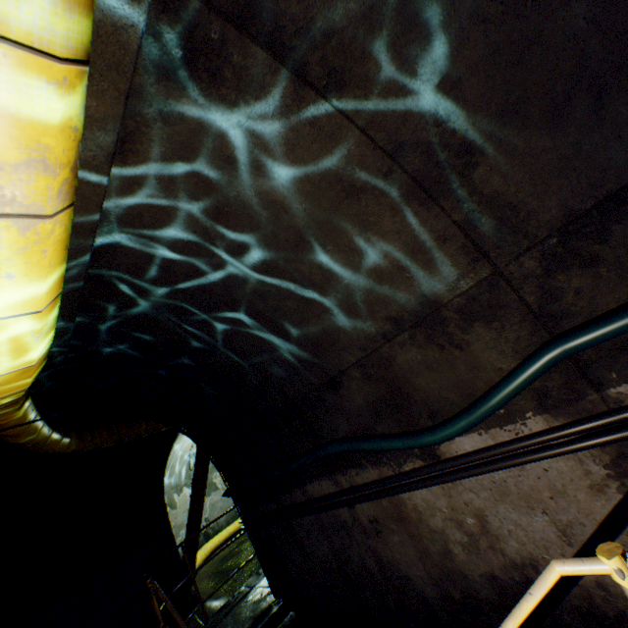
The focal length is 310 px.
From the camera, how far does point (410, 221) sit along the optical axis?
2.23 m

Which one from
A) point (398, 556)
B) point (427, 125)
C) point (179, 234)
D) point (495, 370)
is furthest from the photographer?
point (398, 556)

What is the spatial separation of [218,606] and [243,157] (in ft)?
32.4

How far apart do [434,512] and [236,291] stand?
269 cm

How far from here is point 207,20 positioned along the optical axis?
58.9 inches

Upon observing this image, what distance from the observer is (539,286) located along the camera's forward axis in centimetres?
203

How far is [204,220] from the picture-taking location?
2416 mm

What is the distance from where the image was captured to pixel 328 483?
142 inches

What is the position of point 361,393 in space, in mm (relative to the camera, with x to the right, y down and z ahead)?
(467, 784, 3078)

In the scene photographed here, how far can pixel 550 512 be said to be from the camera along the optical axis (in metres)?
2.21

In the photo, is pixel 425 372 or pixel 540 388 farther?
pixel 425 372

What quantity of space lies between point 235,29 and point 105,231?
1582 millimetres

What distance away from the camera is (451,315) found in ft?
7.84

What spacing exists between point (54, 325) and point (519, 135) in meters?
2.74

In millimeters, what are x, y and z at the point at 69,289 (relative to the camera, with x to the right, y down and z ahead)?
(-1954, -192, 2506)

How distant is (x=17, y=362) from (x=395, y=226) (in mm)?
2368

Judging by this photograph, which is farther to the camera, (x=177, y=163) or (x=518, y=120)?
(x=177, y=163)

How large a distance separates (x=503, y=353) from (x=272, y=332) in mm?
2074

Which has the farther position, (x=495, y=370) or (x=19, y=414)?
(x=19, y=414)

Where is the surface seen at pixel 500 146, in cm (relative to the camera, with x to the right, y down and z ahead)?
(110, -98, 184)

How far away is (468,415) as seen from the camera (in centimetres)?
233

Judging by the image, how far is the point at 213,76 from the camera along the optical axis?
66.3 inches

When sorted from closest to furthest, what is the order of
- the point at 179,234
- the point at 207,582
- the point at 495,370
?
1. the point at 495,370
2. the point at 179,234
3. the point at 207,582
